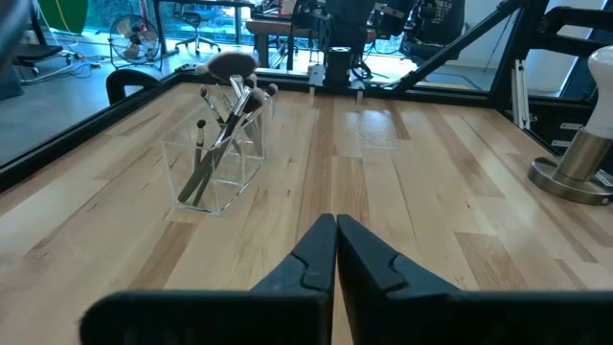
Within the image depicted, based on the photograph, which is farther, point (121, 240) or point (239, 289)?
point (121, 240)

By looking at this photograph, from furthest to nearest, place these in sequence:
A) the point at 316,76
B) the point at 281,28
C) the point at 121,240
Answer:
1. the point at 281,28
2. the point at 316,76
3. the point at 121,240

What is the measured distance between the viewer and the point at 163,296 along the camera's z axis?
0.117ft

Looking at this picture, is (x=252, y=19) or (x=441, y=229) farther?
(x=252, y=19)

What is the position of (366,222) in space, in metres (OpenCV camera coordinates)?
(0.062, 0.050, 0.332)

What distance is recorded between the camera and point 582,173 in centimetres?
39.3

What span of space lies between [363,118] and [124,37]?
13.738ft

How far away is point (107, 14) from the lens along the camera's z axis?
13.211ft

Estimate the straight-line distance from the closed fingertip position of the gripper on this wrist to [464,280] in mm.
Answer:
220

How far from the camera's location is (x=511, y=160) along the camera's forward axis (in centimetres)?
47.8

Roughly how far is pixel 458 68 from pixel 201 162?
458.9cm

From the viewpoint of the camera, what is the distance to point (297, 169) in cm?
41.7

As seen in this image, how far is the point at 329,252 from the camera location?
0.248ft

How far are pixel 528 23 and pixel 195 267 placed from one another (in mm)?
726

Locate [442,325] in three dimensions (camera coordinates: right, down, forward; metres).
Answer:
(0.017, 0.019, 0.039)

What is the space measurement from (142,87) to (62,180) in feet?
1.05

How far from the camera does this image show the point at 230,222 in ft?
1.05

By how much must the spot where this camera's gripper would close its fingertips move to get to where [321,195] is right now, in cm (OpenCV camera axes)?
(0.5, 0.4, 26.1)

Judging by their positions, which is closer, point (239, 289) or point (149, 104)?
point (239, 289)

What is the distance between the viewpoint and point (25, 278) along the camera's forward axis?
0.812 ft

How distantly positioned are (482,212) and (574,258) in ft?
0.30

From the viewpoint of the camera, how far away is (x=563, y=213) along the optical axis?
0.37 meters

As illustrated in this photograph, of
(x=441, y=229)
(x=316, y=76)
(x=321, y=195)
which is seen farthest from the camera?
(x=316, y=76)

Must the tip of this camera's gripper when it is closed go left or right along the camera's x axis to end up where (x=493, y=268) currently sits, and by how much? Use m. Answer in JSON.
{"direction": "right", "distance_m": 0.162}

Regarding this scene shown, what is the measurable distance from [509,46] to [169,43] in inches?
181.30

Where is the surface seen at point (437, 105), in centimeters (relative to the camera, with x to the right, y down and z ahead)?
(28.3, -15.3, 68.1)

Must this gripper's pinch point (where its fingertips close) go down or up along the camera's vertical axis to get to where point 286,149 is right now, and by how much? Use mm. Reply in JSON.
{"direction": "up", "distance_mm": 59}
